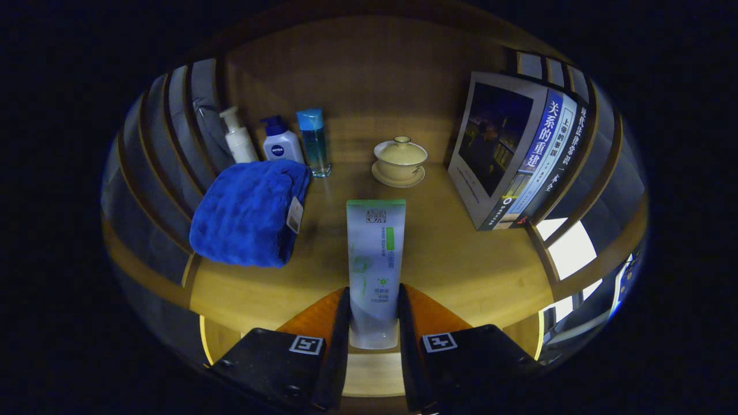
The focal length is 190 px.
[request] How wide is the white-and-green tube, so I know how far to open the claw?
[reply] 34 mm
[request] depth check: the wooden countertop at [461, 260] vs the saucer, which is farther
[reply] the saucer
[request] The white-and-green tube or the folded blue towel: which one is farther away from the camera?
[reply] the folded blue towel
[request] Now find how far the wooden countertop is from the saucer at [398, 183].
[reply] 169 mm
